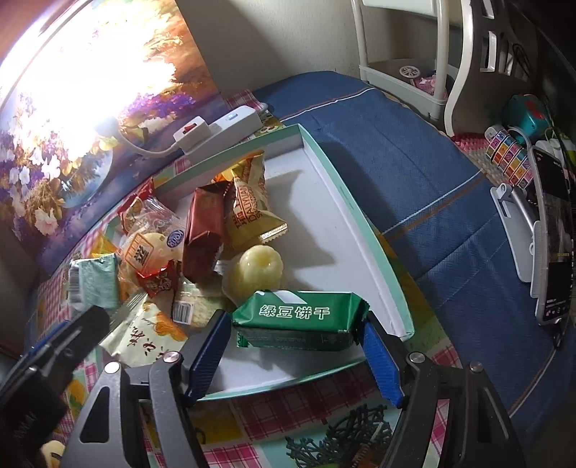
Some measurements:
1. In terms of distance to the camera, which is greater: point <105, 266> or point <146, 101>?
point <146, 101>
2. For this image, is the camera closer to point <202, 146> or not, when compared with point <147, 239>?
no
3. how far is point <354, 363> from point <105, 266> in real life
approx. 0.208 m
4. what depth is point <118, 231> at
approx. 0.249 m
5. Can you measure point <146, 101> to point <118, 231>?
approx. 0.203 m
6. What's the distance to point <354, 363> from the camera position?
approx. 0.111 m
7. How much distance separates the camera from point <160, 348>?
approx. 0.131 m
